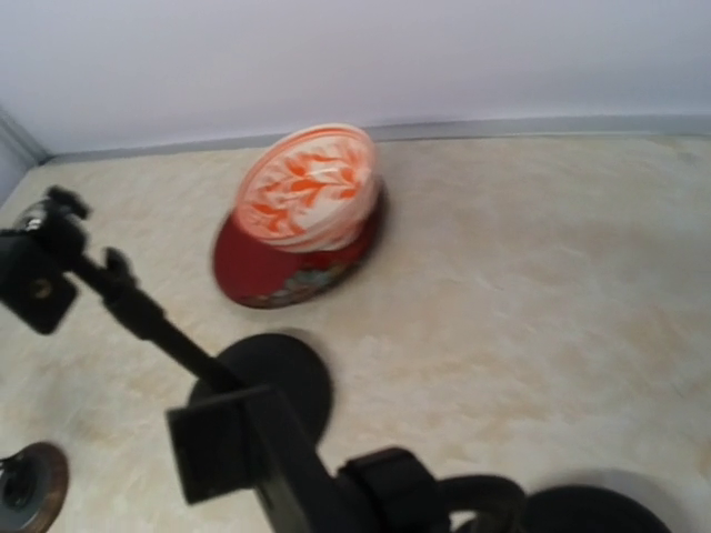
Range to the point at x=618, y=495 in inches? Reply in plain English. The point at x=618, y=495 is at a depth of 10.2 inches.
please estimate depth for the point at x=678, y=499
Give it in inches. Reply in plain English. From the viewpoint of this photo, the point at x=678, y=499 is 9.8 inches away.
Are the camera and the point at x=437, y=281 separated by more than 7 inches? Yes.
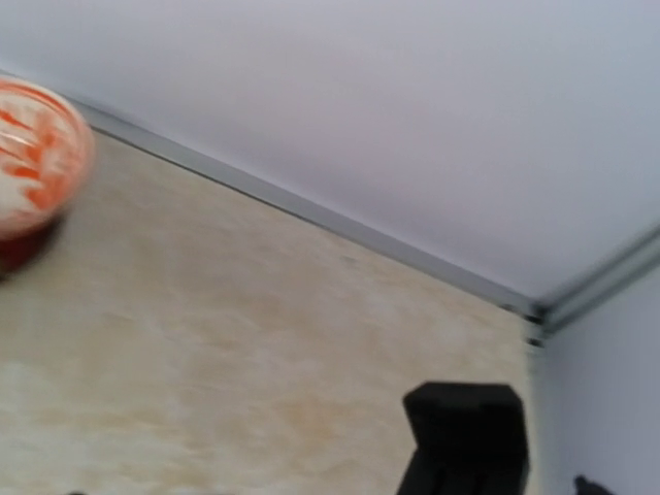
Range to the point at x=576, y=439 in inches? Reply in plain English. The point at x=576, y=439 is at a depth of 18.4 inches.
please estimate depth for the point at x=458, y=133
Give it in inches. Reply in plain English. From the viewpoint of this photo, the point at x=458, y=133 is 16.0 inches away.
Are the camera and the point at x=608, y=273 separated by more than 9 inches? Yes.
